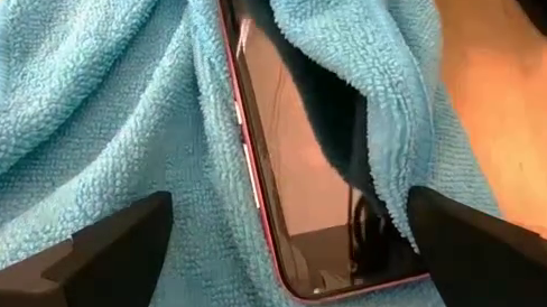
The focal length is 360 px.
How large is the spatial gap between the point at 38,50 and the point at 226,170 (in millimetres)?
77

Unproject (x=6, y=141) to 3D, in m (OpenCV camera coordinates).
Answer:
(-0.080, -0.004, 0.105)

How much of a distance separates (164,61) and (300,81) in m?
0.05

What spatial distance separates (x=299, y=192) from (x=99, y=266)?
0.06 meters

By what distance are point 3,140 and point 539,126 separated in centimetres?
17.4

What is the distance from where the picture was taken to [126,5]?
123 mm

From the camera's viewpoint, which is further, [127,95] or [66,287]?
[127,95]

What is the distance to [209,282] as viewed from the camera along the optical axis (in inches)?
4.14

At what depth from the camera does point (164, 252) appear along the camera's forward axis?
0.10 metres

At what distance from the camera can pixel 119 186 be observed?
0.336 ft

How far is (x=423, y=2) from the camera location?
119 millimetres

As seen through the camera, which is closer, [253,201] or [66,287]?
[66,287]

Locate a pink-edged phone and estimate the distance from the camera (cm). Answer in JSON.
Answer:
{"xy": [306, 180], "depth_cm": 11.1}

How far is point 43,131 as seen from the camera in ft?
0.36

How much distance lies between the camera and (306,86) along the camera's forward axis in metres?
0.12

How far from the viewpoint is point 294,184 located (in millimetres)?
110

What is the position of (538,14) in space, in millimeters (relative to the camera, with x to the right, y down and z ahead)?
(103, -54, 143)

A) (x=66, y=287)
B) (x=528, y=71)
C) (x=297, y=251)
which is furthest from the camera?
(x=528, y=71)
